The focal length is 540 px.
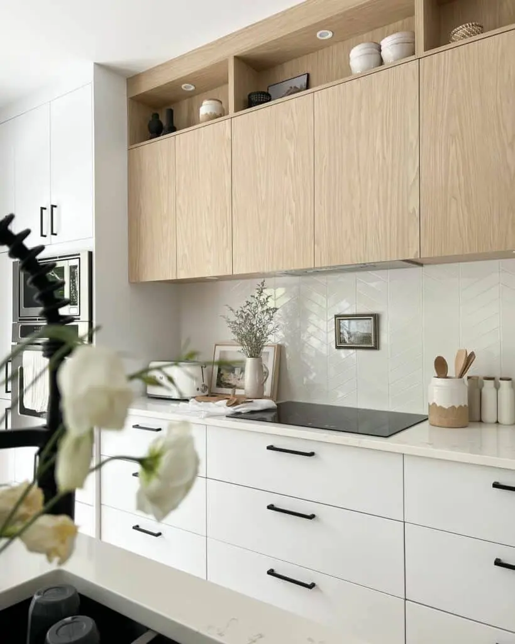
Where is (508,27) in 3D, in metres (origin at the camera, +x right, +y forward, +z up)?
(0.84, 1.82, 0.99)

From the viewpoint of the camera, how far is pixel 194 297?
3.18 m

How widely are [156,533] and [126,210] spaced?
66.2 inches

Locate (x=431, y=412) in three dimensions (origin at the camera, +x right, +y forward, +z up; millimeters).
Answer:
(661, 2064, -346)

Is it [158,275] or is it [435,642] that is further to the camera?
[158,275]

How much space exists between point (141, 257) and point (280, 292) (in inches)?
31.0

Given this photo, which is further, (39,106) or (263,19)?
(39,106)

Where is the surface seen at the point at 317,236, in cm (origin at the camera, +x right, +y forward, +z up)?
(25, 228, 36)

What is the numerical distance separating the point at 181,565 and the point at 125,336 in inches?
46.8

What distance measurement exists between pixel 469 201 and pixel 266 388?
1.34 meters

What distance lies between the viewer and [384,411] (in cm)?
241

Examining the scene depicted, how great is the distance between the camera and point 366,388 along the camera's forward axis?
2.51 meters

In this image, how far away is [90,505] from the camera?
108 inches

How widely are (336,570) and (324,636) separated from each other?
1239 millimetres

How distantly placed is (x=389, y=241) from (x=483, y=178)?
0.39 m

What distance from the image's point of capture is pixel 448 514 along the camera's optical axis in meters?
1.68

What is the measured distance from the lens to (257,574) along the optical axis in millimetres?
2129

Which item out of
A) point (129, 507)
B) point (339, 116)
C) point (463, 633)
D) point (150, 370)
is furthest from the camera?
point (129, 507)

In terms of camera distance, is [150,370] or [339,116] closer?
[150,370]

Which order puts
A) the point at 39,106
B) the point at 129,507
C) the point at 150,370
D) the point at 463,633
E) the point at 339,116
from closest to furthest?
the point at 150,370 → the point at 463,633 → the point at 339,116 → the point at 129,507 → the point at 39,106

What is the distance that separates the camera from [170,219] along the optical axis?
2.82 meters

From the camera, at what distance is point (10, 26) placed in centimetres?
244

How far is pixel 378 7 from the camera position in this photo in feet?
7.20
